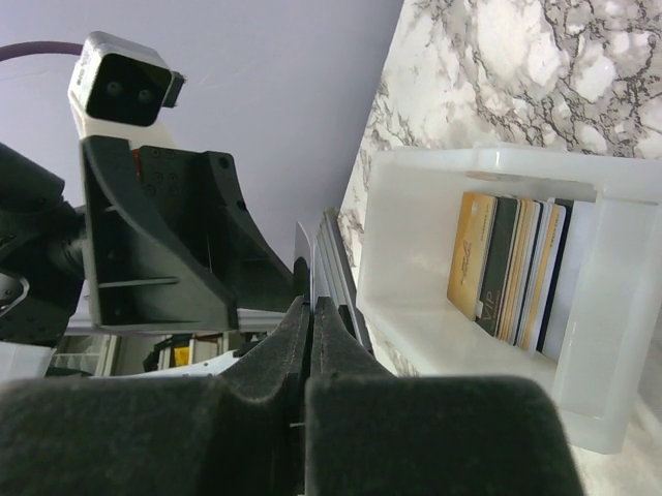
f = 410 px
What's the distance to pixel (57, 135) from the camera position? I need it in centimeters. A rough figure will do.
About 53 cm from the camera.

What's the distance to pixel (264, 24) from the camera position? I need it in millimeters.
The depth is 477 mm.

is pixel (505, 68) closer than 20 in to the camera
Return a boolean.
true

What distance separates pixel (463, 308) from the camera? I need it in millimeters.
293 mm from the camera.

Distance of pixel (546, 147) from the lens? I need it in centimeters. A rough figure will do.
24 cm, roughly.

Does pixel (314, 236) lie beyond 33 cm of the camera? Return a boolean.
true

